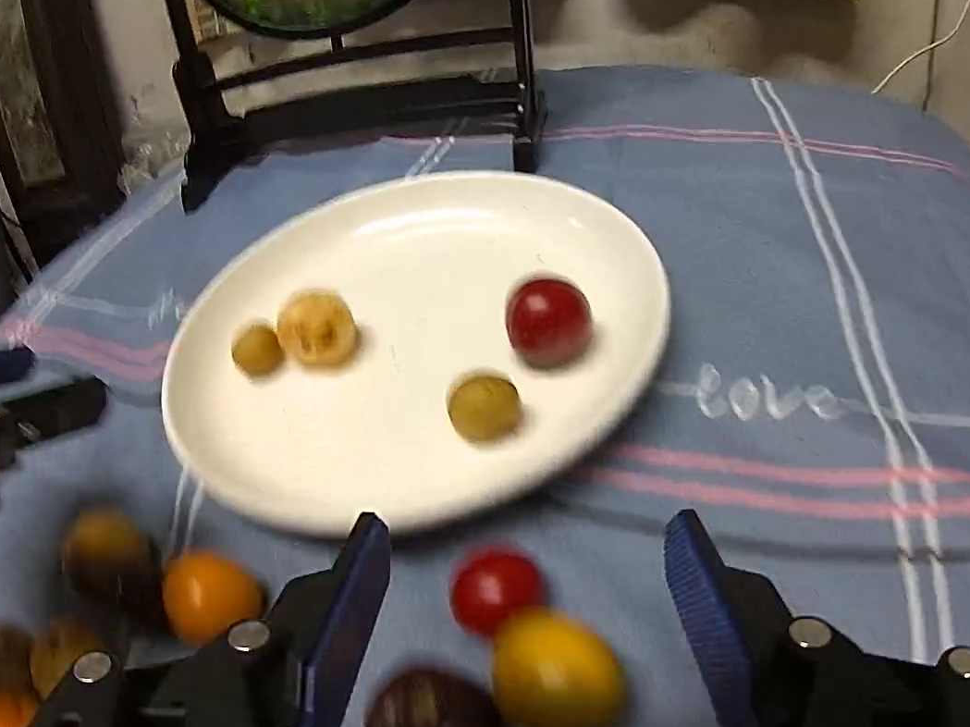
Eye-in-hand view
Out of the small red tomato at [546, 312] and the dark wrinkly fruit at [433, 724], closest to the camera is the dark wrinkly fruit.
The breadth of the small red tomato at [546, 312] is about 3.7 centimetres.
